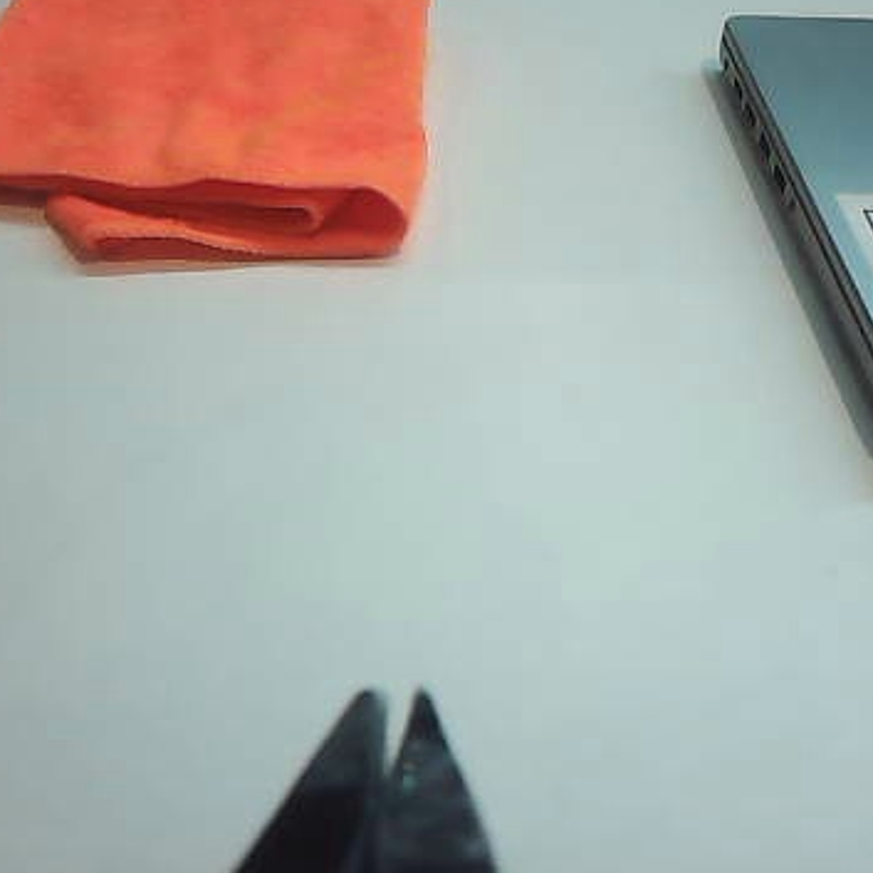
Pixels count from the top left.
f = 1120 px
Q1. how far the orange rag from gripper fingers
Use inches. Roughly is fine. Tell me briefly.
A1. roughly 12 inches

